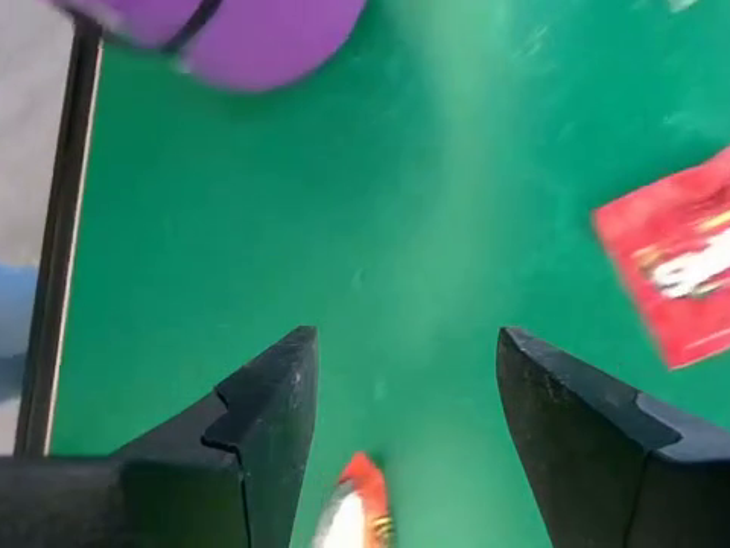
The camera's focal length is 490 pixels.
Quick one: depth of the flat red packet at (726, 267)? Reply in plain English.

The z-distance from the camera to the flat red packet at (726, 267) is 7.7 inches.

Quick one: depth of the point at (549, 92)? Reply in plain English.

The z-distance from the camera to the point at (549, 92) is 9.1 inches.

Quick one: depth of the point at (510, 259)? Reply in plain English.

The z-distance from the camera to the point at (510, 259) is 8.8 inches.

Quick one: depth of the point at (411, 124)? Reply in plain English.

The z-distance from the camera to the point at (411, 124) is 9.6 inches.

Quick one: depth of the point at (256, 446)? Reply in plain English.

The z-distance from the camera to the point at (256, 446) is 2.6 inches.

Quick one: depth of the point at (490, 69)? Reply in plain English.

The z-distance from the camera to the point at (490, 69) is 9.4 inches.

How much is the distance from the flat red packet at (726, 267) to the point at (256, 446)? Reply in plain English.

A straight line from the flat red packet at (726, 267) to the point at (256, 446) would be 8.2 inches long.

